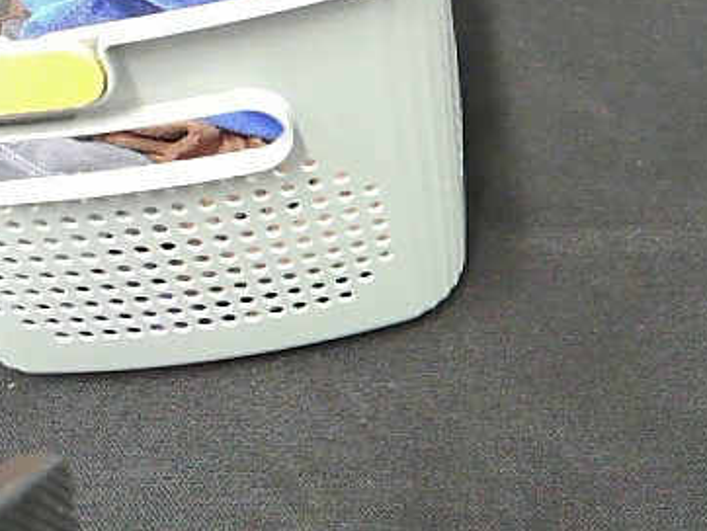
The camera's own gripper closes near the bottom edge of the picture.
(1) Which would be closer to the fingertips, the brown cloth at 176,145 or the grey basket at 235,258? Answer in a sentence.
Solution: Of the grey basket at 235,258 and the brown cloth at 176,145, the fingertips are closer to the grey basket.
